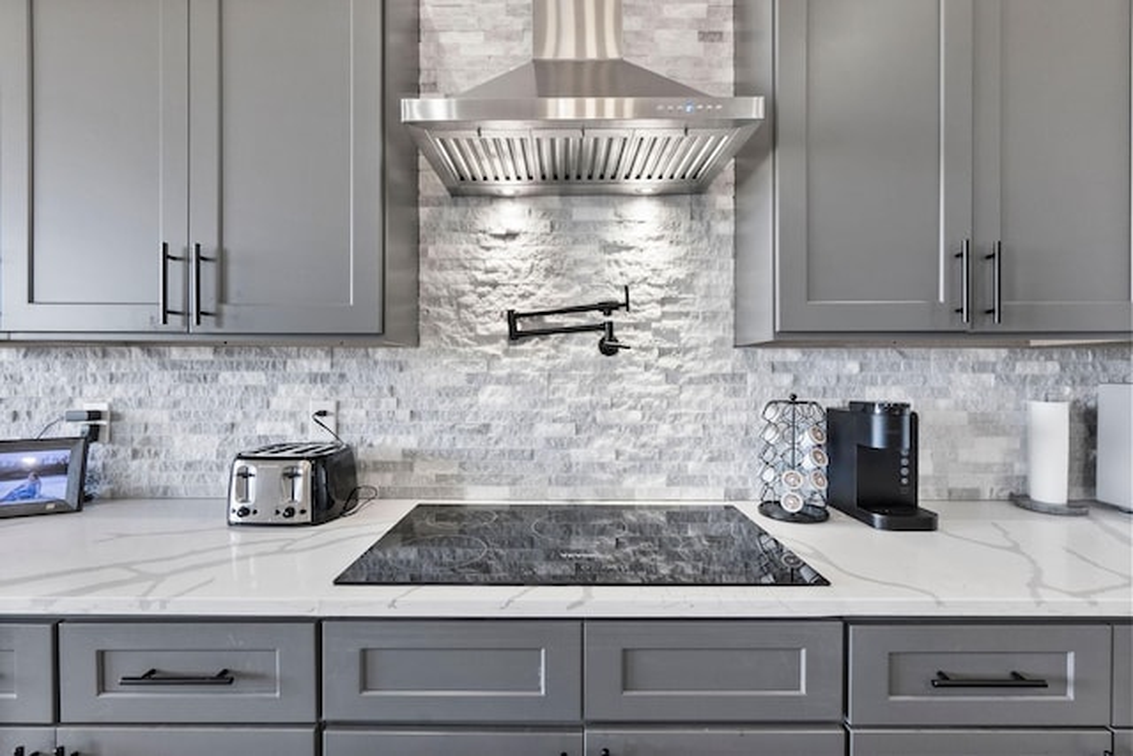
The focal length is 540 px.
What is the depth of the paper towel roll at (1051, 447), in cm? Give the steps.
Endpoints: (1048, 401), (1048, 505)
True size ≈ 30.3 cm
Size in pixels = 505 - 401 = 104 px
Distance from the camera = focal length · true size / size in pixels = 540 · 30.3 / 104 = 157.3 cm
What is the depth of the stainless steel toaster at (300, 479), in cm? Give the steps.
Endpoints: (228, 485), (358, 483)
True size ≈ 34.0 cm
Size in pixels = √((358 - 228)² + (485 - 483)²) = 130 px
Distance from the camera = focal length · true size / size in pixels = 540 · 34.0 / 130 = 141.2 cm
